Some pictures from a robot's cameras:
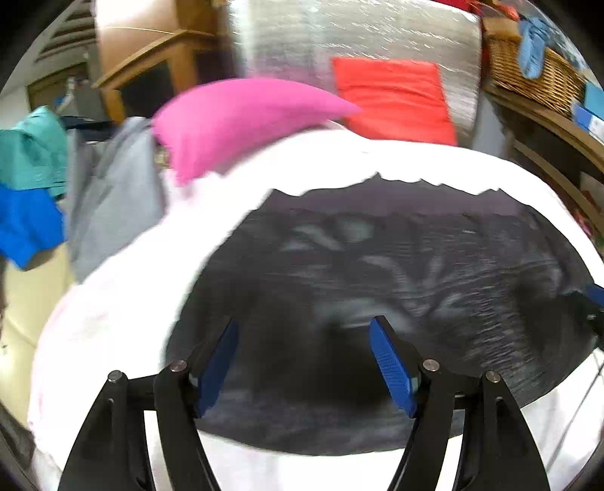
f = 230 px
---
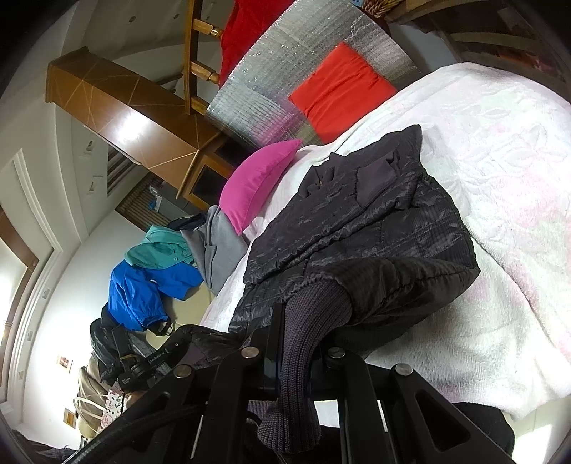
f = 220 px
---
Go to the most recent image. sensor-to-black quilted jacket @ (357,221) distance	12 inches
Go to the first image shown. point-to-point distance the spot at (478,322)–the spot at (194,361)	7 inches
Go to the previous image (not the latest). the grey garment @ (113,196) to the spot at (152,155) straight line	5 inches
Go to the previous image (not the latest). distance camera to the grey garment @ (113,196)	14 inches
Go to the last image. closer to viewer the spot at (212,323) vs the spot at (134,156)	The spot at (212,323)
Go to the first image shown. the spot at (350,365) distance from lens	6 inches
